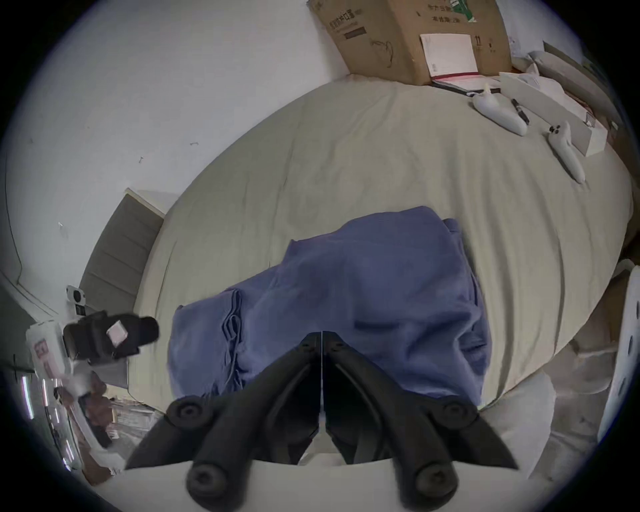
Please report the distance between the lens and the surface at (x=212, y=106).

~66.9 cm

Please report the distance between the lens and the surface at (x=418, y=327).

~12.6 cm

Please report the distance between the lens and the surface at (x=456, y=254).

~13.2 cm

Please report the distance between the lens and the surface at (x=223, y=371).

~18.8 cm

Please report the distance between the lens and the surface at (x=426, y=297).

~12.8 cm

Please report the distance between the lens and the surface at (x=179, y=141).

~74.9 cm

